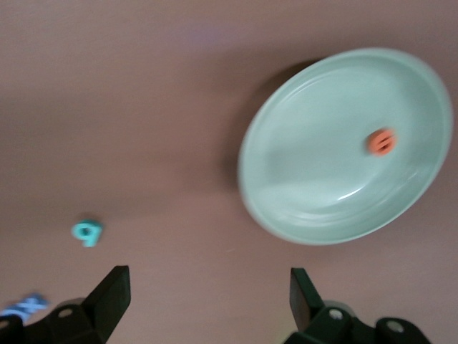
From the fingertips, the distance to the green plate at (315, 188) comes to 17.5 centimetres.
